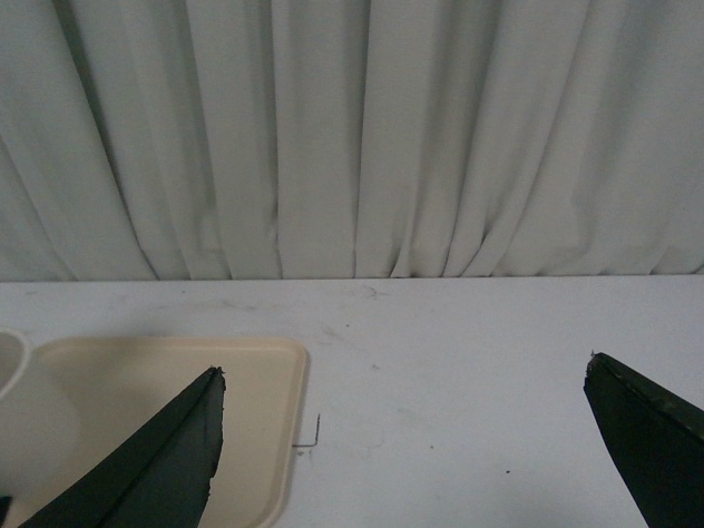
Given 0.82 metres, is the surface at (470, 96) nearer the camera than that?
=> Yes.
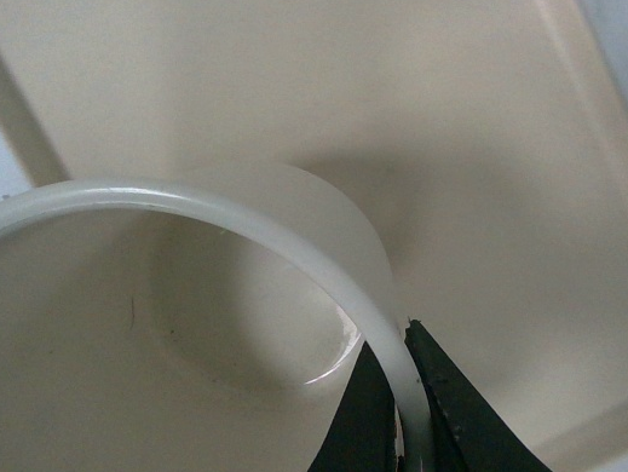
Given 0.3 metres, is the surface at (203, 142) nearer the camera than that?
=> Yes.
